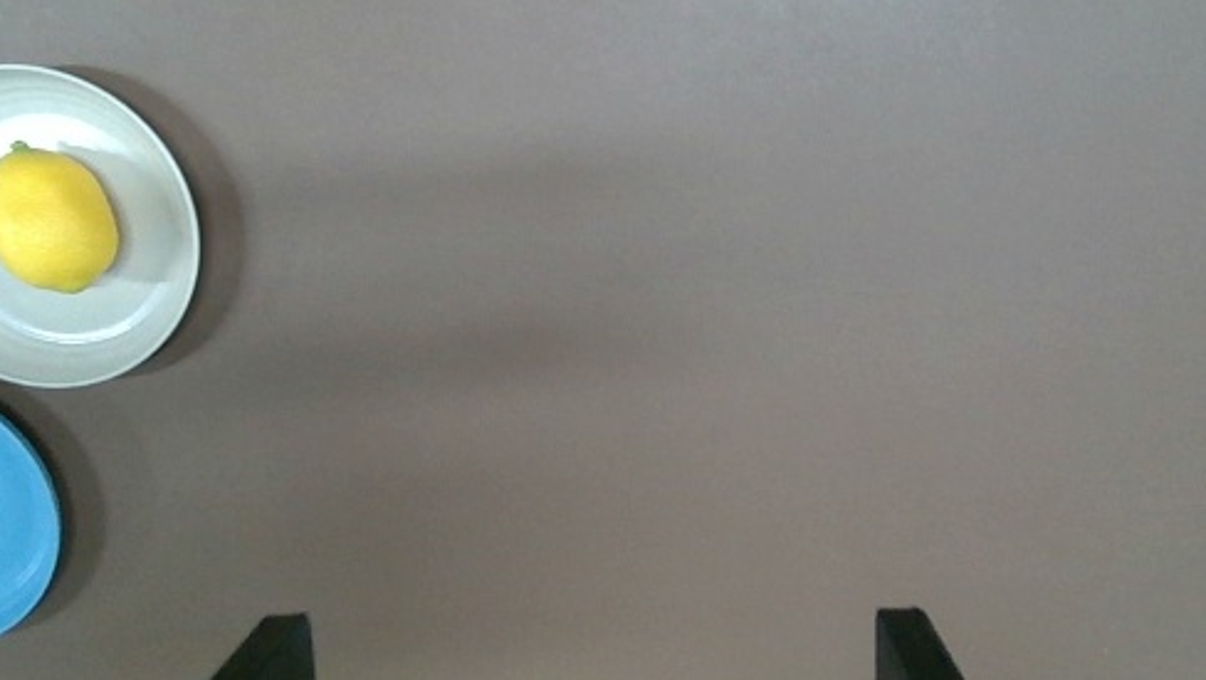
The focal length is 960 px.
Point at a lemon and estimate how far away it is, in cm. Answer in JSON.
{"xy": [48, 216], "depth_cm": 51.8}
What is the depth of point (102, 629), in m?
0.650
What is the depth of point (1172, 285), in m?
0.593
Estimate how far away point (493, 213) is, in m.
0.586
